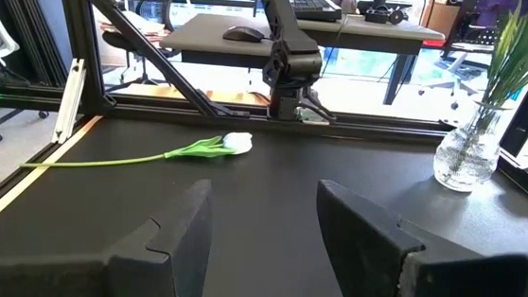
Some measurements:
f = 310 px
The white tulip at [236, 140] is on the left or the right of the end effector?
left
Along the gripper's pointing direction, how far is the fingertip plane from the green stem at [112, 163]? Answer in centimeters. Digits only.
31.1
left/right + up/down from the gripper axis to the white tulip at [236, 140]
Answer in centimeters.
2.2 left, 11.6 down
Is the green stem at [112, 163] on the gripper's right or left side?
left
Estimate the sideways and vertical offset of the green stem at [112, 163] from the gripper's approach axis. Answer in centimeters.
20.2 left, 13.2 down
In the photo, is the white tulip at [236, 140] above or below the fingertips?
above
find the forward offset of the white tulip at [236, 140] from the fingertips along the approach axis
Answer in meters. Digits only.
0.365
